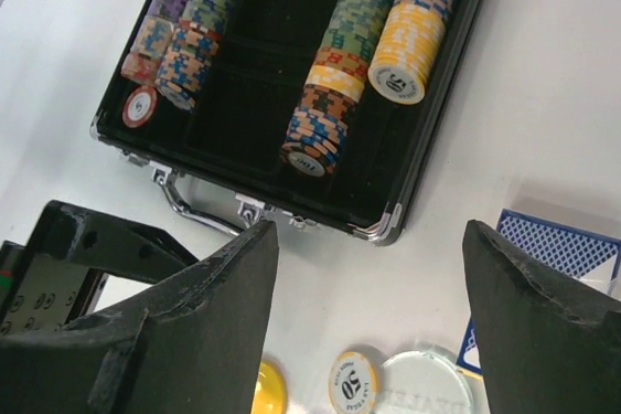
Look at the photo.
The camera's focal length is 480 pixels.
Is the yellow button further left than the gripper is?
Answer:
Yes.
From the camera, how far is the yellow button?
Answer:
313 mm.
